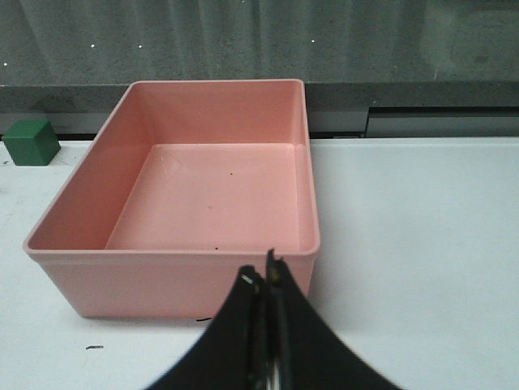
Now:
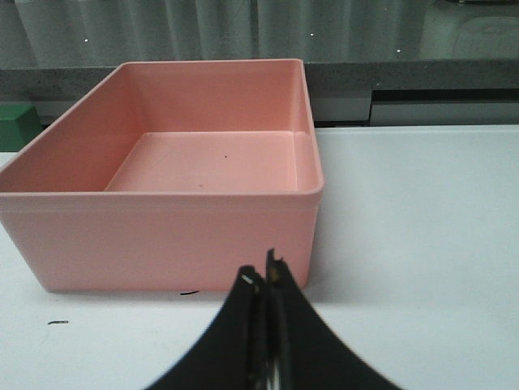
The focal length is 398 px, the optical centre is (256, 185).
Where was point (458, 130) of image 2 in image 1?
[449, 143]
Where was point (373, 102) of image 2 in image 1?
[370, 115]
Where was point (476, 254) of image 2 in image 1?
[453, 281]
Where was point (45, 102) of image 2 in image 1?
[58, 115]
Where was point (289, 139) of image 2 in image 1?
[290, 152]
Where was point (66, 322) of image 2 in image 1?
[101, 347]
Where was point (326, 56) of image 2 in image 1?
[326, 72]
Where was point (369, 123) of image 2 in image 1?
[365, 133]
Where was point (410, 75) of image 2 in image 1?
[405, 93]
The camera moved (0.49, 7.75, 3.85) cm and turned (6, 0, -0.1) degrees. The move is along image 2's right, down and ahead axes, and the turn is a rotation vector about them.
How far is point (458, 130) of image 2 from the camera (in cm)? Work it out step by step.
Same point in image 1: (449, 143)
Lens distortion: small
Corrected for the turn = (449, 143) rotated by (-6, 0, 0.1) degrees = (448, 185)
Disparity in y = 185 - 130 = 55 px
Pixels from centre = 185 - 185 = 0 px
Depth = (focal length * move down - pixels from centre * move ahead) / disparity = (398 * 7.75 - 0 * 3.85) / 55 = (3084.5 - 0) / 55 = 3084.5 / 55 = 56.1 cm
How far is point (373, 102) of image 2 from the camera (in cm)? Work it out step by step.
Same point in image 1: (370, 115)
Lens distortion: small
Corrected for the turn = (370, 115) rotated by (-6, 0, 0.1) degrees = (369, 158)
Disparity in y = 158 - 102 = 56 px
Pixels from centre = 158 - 185 = -27 px
Depth = (focal length * move down - pixels from centre * move ahead) / disparity = (398 * 7.75 - (-27) * 3.85) / 56 = (3084.5 - (-103.95)) / 56 = 3188.45 / 56 = 56.9 cm
